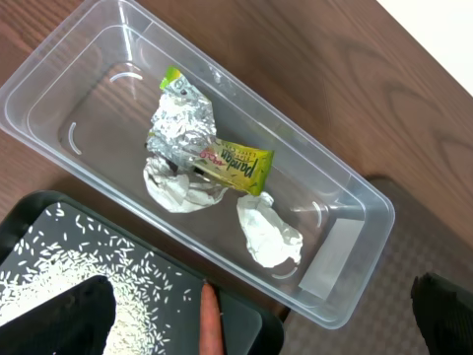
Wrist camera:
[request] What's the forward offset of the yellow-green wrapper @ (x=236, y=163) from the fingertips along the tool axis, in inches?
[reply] Depth-wise, along the approach, the yellow-green wrapper @ (x=236, y=163) lies in front of the fingers by 8.9 inches.
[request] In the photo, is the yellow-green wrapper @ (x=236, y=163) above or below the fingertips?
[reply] The yellow-green wrapper @ (x=236, y=163) appears above the fingertips in the photo.
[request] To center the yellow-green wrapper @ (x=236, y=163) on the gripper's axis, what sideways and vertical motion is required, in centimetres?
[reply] To center the yellow-green wrapper @ (x=236, y=163) on the tool axis, the gripper moves 2.5 centimetres to the left and 5.6 centimetres down.
